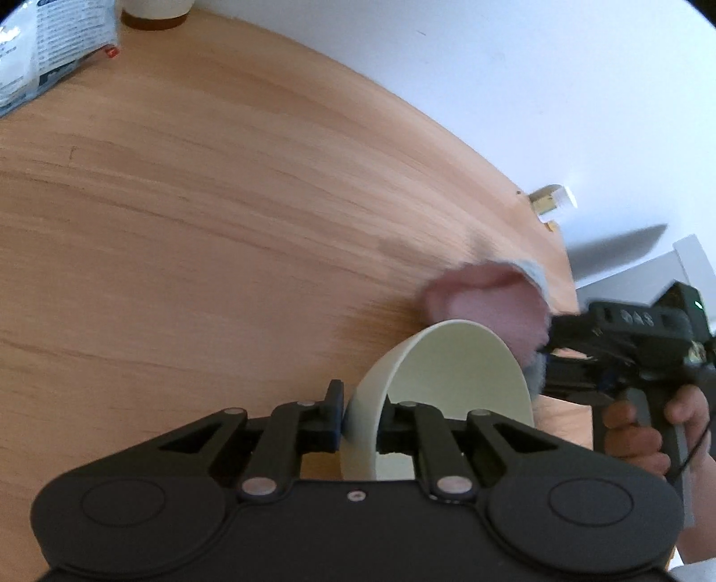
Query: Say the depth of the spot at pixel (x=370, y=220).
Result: Estimated at 233 mm.
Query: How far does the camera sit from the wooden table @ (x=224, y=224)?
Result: Looks like 165 mm.
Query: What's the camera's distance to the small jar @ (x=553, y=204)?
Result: Roughly 443 mm from the viewpoint.
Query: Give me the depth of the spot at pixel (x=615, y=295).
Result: The depth is 518 mm.
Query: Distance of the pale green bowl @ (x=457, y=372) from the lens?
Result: Looks like 176 mm.
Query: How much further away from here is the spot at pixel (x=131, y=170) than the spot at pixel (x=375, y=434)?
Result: I'd say 38 mm.
